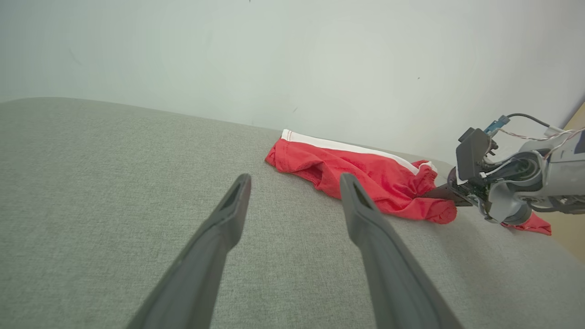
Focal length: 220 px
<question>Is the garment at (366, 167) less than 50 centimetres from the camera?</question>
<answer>Yes</answer>
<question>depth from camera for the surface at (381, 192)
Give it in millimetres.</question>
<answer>298 millimetres, roughly.</answer>
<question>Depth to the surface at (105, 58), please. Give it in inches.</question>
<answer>That's 20.3 inches.</answer>
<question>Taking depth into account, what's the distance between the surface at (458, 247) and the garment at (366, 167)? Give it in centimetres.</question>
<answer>approx 16.4 centimetres</answer>
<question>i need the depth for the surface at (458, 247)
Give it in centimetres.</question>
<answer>Looks like 29.1 centimetres.</answer>
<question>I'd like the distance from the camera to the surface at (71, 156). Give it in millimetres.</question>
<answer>About 233 millimetres from the camera.</answer>
